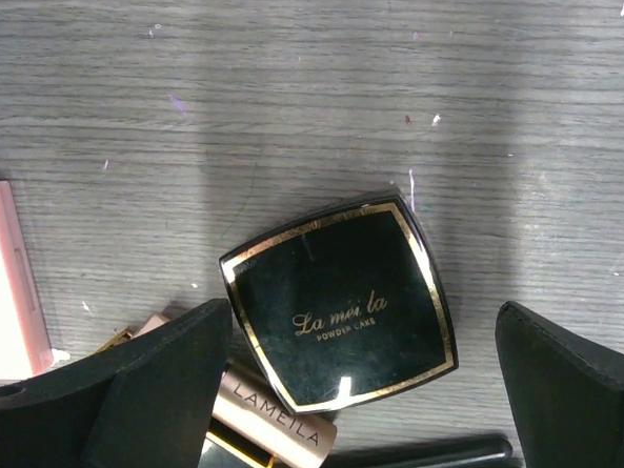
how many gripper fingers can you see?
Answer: two
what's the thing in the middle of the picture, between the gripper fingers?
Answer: a black powder compact with gold trim
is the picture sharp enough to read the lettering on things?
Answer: yes, the lettering is readable
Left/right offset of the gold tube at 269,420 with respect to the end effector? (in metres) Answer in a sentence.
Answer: It's 0.03 meters left.
